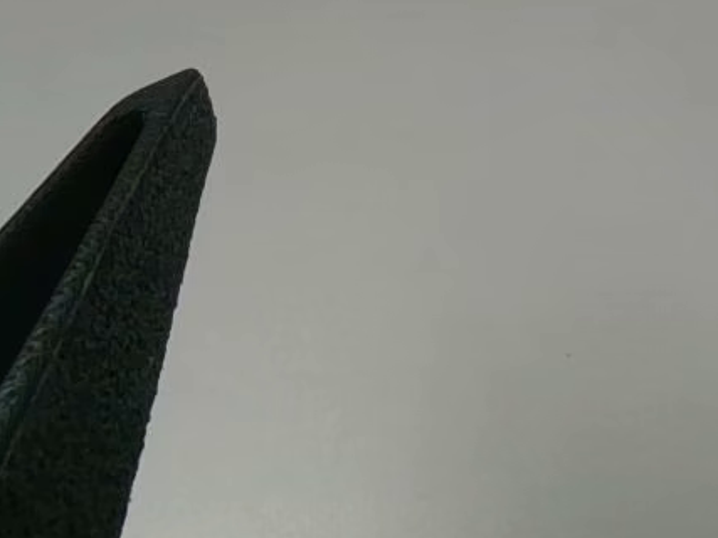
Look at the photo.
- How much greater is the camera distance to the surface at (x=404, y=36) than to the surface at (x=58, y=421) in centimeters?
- roughly 26.8 cm
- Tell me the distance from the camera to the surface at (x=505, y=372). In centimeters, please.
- roughly 26.1 cm
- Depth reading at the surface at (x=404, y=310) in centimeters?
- roughly 27.9 cm
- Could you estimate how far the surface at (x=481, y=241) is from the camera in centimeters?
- roughly 29.0 cm
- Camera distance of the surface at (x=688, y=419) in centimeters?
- roughly 24.2 cm
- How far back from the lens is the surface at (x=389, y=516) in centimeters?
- roughly 24.2 cm
